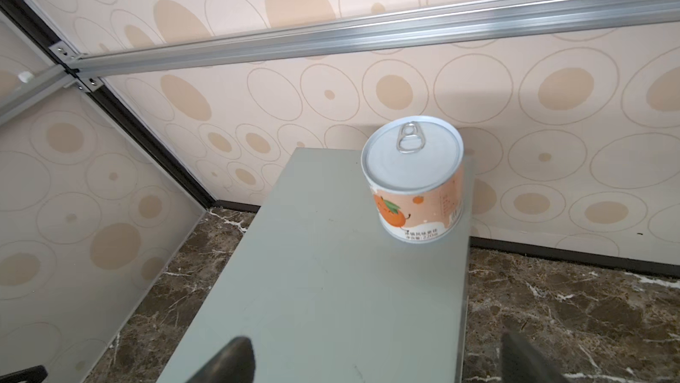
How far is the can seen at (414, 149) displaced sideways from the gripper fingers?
Around 3.2 centimeters right.

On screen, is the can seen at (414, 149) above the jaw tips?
Yes.

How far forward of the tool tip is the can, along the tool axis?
Approx. 14.0 centimeters.

